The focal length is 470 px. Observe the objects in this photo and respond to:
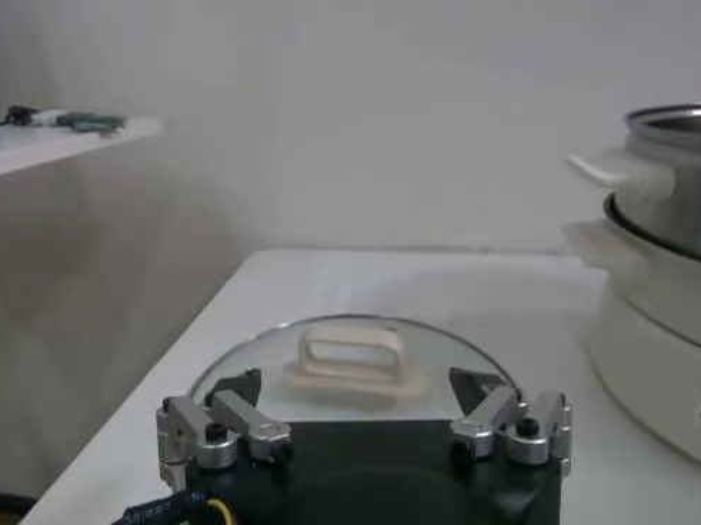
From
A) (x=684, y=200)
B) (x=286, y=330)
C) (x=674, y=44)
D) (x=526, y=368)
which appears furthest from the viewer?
(x=674, y=44)

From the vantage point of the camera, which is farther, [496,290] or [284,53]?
[284,53]

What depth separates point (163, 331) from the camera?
33.01 inches

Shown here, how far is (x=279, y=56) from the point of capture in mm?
637

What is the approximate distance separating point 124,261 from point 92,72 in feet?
0.996

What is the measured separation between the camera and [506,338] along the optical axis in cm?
48.4

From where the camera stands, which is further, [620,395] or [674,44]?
[674,44]

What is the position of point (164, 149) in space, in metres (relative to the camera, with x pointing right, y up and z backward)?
(-0.286, 0.174, -0.709)

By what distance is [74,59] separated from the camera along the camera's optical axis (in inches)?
26.63

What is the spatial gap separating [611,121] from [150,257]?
0.717 meters

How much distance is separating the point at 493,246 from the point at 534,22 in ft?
0.964

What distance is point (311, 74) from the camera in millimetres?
641

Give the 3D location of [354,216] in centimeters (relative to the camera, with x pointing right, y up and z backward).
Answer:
(0.6, 7.0, -70.9)

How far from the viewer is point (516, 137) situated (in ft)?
2.082

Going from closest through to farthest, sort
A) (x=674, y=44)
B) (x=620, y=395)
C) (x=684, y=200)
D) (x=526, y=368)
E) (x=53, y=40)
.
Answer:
(x=684, y=200) < (x=620, y=395) < (x=526, y=368) < (x=674, y=44) < (x=53, y=40)

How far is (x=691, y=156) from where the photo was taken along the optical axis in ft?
0.936

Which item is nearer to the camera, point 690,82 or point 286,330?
point 286,330

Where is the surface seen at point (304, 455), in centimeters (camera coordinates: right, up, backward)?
(-1.5, -6.5, -15.6)

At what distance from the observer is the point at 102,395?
922 mm

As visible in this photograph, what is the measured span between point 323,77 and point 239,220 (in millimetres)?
252

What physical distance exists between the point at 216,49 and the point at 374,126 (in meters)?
0.245

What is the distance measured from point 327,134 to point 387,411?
421 mm

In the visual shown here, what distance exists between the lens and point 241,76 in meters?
0.654
